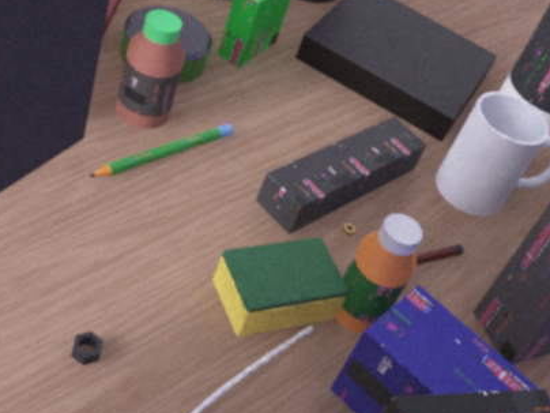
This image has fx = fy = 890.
Compute the depth difference, the box at <339, 173> minus the nut at <83, 355>. No need to be exact. Spell it out.
Answer: sixteen centimetres
Depth of pixel <198, 232> from the viewer? No need to be exact. Spell it out.
Answer: seventy-four centimetres
What's the depth to pixel <381, 267>? No need to be exact. Spell it out.
Answer: sixty-six centimetres
Guess how far pixel <440, 66> is from the lens. No need to be exact. Spell it out.
Answer: ninety-five centimetres
